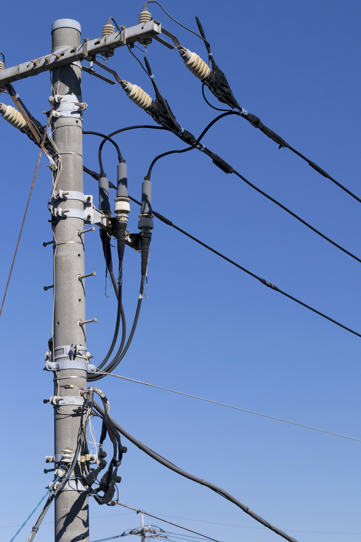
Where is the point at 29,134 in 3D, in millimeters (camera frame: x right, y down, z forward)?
(-1818, -1636, 9728)

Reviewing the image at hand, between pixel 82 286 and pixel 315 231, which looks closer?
pixel 82 286

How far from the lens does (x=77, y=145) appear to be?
350 inches

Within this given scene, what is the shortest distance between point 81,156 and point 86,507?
12.1 feet

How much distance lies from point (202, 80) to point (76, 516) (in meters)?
5.04

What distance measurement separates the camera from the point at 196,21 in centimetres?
946

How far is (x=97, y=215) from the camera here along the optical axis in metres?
8.84

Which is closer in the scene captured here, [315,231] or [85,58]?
[85,58]

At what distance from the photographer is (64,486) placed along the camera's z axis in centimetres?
785

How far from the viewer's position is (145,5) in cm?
886

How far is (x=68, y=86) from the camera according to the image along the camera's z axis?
8.97 metres

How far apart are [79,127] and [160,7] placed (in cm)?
166

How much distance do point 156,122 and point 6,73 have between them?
1.84 meters

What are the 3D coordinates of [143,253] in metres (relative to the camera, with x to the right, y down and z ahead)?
(-0.42, -0.20, 9.22)

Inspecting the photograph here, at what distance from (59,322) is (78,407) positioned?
88 cm

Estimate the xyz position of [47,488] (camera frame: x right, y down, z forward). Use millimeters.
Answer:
(-1275, 2091, 7886)

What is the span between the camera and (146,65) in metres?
9.36

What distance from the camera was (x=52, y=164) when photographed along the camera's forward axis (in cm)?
880

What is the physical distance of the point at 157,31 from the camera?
853 cm

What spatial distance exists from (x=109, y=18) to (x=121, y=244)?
2.49 m
